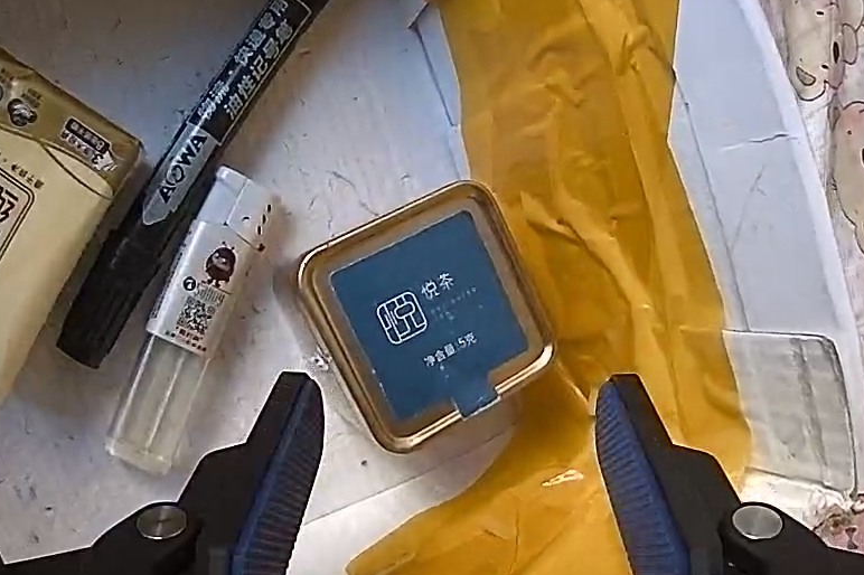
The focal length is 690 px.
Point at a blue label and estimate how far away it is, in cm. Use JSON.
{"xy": [430, 309], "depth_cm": 14.4}
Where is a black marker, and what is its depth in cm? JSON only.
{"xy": [150, 233], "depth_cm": 15.8}
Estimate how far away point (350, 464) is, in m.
0.181
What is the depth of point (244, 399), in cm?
17.3
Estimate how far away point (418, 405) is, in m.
0.140
